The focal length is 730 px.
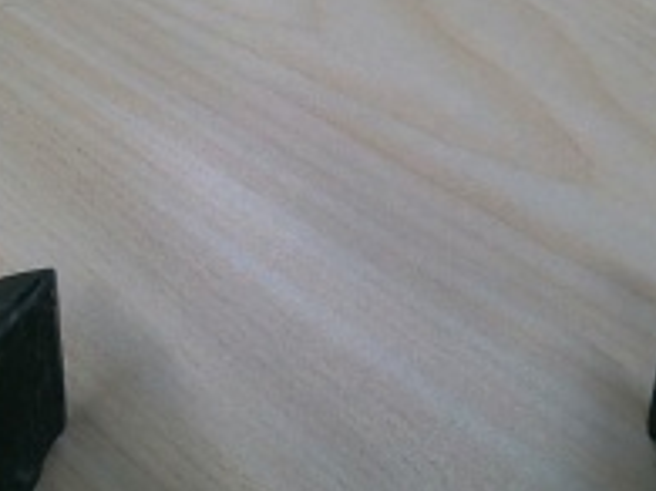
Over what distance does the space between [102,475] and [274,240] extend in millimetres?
43

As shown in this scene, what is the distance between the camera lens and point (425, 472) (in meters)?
0.099

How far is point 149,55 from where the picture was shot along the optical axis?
13.3 centimetres

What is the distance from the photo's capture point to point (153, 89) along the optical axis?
12.9 centimetres

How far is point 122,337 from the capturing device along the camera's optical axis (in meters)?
0.106

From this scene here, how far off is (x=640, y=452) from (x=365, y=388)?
3.8 centimetres

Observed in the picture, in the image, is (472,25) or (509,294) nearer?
(509,294)

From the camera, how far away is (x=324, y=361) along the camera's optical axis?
0.106 m

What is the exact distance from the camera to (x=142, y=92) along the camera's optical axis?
129mm

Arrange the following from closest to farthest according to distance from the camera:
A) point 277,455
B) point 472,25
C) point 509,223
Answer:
point 277,455
point 509,223
point 472,25

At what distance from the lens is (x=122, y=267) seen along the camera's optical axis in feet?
0.367

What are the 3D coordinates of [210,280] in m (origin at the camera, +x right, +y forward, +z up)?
(-0.018, 0.111, -0.005)

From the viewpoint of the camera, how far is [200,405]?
0.102 m

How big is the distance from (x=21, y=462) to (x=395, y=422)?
0.050 metres

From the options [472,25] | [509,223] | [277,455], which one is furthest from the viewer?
[472,25]

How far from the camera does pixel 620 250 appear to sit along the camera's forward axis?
118 mm

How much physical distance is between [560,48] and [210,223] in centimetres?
7.3

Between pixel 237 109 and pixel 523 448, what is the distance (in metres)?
0.072

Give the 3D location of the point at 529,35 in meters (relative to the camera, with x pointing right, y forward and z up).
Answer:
(0.038, 0.140, 0.039)

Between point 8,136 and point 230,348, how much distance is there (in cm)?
5.6

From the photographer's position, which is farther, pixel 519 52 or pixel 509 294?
pixel 519 52

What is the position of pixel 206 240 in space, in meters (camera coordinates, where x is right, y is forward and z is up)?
(-0.019, 0.115, 0.001)
